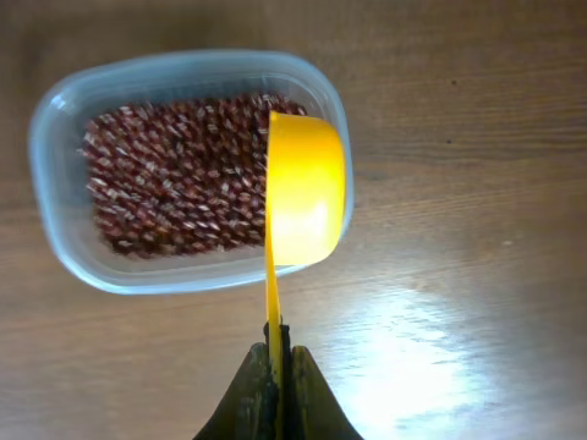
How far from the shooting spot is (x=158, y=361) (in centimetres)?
28.8

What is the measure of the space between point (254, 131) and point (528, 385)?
30.9 cm

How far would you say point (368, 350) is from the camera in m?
0.311

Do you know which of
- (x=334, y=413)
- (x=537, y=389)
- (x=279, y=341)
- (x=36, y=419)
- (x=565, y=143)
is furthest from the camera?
(x=537, y=389)

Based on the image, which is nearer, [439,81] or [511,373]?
[439,81]

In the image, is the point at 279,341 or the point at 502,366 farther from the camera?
the point at 502,366

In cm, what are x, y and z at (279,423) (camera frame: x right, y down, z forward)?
(-0.3, 3.8, 7.4)

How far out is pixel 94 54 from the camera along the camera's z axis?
258 millimetres

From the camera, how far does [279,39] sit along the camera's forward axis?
0.899 feet

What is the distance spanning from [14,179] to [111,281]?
12.2 centimetres

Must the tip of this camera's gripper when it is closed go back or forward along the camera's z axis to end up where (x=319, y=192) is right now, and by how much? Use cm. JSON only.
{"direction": "forward", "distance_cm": 3.2}

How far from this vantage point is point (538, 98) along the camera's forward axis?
30.7cm

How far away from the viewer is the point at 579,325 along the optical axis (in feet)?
1.101

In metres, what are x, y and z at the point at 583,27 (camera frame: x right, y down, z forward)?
(0.222, -0.148, 0.306)

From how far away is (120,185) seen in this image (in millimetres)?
230

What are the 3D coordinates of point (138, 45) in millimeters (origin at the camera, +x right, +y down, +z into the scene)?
(-103, -116, 261)

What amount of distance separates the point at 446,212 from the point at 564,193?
10.1 centimetres

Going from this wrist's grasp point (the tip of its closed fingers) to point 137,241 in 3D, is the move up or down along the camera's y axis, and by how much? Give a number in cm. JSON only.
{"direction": "up", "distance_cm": 2.2}

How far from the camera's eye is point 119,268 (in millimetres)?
229

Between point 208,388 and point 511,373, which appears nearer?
point 208,388

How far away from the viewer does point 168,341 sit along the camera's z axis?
0.287 m

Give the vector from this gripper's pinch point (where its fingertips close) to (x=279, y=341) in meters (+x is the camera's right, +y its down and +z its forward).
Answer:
(-0.001, -0.007, -0.005)

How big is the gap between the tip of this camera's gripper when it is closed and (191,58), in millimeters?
162

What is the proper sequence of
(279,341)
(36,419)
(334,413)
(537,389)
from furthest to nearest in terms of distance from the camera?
1. (537,389)
2. (36,419)
3. (279,341)
4. (334,413)

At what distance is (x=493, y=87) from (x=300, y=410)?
1.015ft

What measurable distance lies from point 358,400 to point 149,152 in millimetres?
243

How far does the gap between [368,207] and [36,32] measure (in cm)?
25.4
